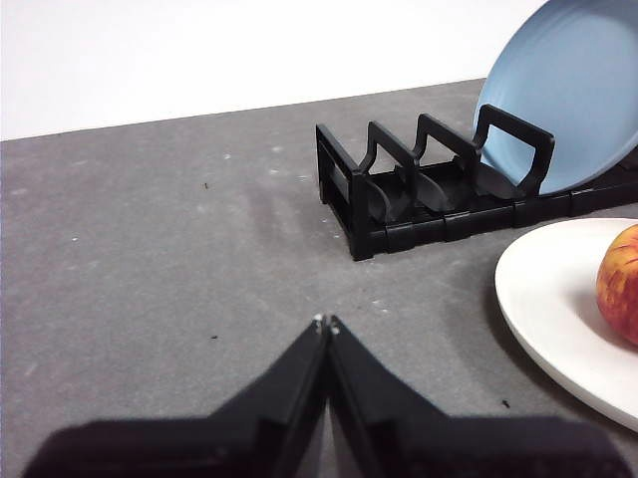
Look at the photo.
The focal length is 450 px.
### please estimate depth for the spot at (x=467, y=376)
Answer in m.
0.265 m

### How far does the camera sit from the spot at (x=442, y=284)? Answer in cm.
33.8 cm

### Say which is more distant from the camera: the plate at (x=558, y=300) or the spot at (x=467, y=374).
the plate at (x=558, y=300)

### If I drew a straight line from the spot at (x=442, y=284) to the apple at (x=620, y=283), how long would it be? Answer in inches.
4.6 in

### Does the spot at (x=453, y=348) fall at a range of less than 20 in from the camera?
yes

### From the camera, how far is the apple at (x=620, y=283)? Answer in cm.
25.0 cm

